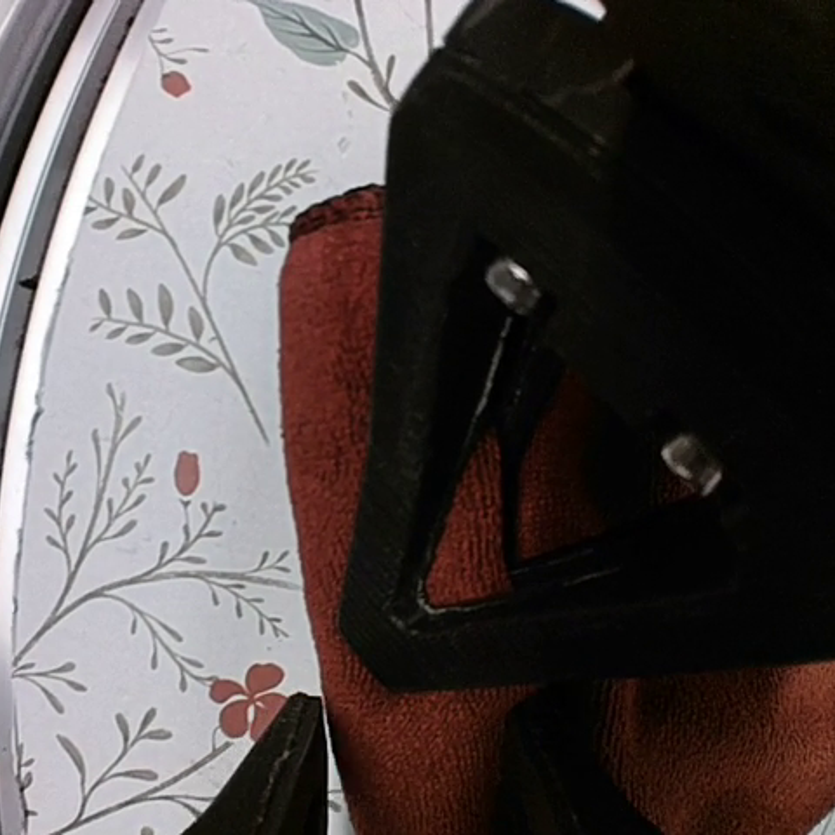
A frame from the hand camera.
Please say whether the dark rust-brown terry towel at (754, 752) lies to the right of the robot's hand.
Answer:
Yep
